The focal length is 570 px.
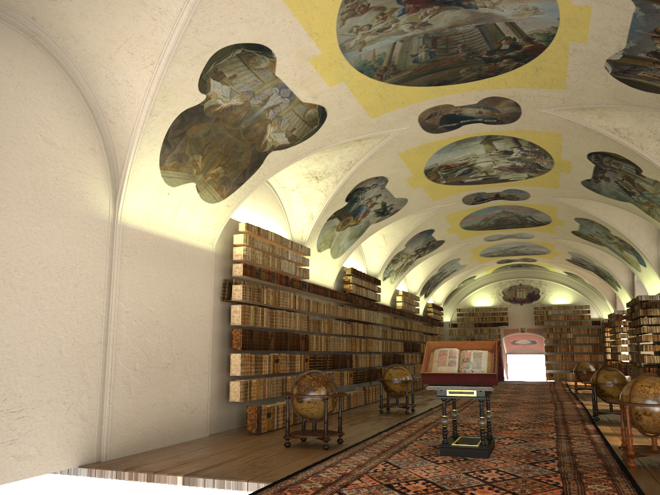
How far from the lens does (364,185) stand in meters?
17.1

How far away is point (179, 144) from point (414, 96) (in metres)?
5.38

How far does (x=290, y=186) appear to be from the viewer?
53.8 ft

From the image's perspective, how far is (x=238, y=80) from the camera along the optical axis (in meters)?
10.4

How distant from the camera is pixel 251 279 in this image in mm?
13918

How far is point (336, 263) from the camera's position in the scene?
1994cm

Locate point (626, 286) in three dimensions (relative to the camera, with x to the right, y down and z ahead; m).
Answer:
(14.56, 1.93, 28.17)

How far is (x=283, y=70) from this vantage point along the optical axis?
10.7 m

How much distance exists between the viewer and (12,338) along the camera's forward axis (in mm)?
8064

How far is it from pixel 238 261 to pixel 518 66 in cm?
739

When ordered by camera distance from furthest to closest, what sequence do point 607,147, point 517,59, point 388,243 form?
point 388,243, point 607,147, point 517,59

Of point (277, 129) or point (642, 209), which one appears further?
point (642, 209)

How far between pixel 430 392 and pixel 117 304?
18731mm

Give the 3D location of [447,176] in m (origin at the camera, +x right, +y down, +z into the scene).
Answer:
(3.77, -2.28, 18.56)

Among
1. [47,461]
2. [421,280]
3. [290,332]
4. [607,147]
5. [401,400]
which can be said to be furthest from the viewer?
[421,280]

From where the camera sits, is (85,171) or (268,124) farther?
(268,124)

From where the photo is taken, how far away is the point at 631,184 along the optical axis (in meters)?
15.9

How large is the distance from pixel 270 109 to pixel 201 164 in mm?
1772

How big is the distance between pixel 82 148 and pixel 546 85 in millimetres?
9166

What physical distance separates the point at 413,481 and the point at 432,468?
3.13ft

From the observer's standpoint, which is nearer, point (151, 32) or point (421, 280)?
point (151, 32)

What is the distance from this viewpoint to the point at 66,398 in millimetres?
8879

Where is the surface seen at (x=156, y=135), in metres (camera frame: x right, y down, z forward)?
(-3.04, -1.97, 10.14)
